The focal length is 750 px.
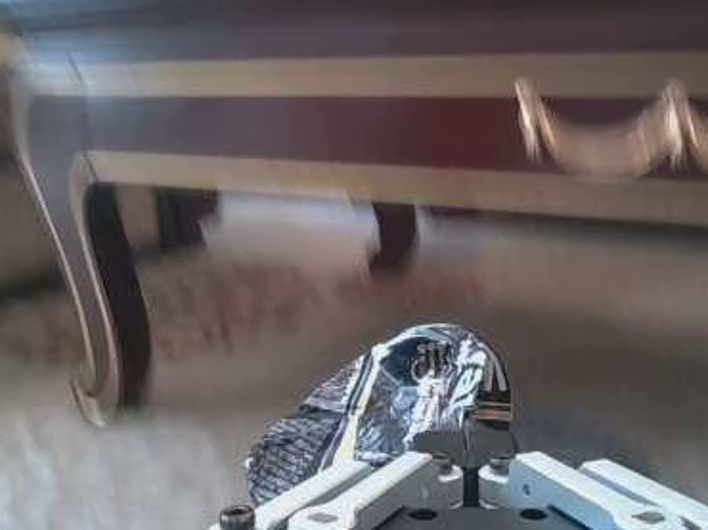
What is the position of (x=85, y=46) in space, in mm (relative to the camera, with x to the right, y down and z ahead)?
(-276, -226, 802)

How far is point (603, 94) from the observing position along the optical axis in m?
0.517

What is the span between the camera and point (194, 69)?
73.9cm

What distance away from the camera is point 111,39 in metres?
0.778

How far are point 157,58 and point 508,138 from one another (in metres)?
0.377

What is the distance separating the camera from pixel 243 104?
72.4 cm

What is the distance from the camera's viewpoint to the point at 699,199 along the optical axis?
0.509 meters

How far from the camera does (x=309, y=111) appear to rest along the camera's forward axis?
0.684 metres

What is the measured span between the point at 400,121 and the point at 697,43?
9.58 inches

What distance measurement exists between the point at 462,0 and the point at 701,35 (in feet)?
0.575

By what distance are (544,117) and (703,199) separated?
0.420ft

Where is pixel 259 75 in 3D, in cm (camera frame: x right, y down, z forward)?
(-8.6, -17.5, 70.2)

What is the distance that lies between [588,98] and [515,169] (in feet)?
0.271

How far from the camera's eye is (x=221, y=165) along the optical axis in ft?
2.523

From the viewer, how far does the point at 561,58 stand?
52.8 centimetres

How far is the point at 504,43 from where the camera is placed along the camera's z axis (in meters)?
0.551

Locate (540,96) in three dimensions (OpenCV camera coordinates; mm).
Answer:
(138, -124, 544)
